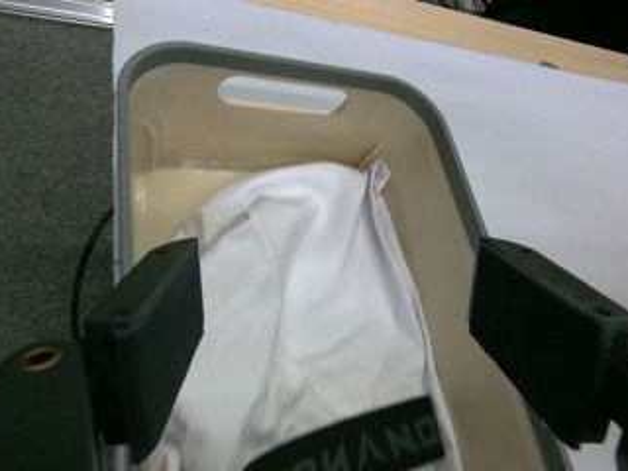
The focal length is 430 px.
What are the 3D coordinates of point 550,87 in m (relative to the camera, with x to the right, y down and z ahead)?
(0.296, -0.185, 0.536)

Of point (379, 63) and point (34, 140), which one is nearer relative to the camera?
point (379, 63)

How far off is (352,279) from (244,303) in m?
0.077

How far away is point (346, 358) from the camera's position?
0.269 m

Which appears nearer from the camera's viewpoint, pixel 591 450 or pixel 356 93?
pixel 356 93

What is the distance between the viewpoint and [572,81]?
1.852ft

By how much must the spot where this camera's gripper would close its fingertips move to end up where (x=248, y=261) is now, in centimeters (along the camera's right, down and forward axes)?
(-4.8, 0.9, 15.3)

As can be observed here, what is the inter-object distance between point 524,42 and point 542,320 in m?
0.647

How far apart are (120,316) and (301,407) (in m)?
0.201

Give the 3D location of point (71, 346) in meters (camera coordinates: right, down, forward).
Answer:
(-0.038, 0.017, 0.065)

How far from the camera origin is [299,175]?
0.963ft

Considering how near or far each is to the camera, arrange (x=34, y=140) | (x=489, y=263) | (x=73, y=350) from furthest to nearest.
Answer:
(x=34, y=140), (x=489, y=263), (x=73, y=350)

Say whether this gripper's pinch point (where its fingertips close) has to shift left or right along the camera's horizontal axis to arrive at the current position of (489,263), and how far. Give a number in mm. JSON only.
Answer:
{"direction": "right", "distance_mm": 31}

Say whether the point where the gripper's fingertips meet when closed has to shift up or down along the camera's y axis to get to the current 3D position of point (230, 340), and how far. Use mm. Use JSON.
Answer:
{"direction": "down", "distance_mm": 53}

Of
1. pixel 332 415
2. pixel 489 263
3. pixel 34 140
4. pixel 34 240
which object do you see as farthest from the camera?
pixel 34 140

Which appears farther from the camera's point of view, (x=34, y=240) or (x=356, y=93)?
(x=34, y=240)

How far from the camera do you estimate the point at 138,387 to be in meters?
0.066

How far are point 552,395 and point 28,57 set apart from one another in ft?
4.226

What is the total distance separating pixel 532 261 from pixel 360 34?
1.317ft

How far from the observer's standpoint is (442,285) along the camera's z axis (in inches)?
10.69

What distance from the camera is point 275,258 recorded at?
0.274 meters

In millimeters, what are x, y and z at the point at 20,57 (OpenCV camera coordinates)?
(-715, -433, 1014)

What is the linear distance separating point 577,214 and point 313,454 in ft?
1.241

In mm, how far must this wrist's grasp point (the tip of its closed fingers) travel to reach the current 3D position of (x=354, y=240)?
187

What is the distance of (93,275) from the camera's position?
2.848 feet

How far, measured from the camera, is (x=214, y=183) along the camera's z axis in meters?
0.293

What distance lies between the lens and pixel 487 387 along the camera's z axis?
24.1 centimetres
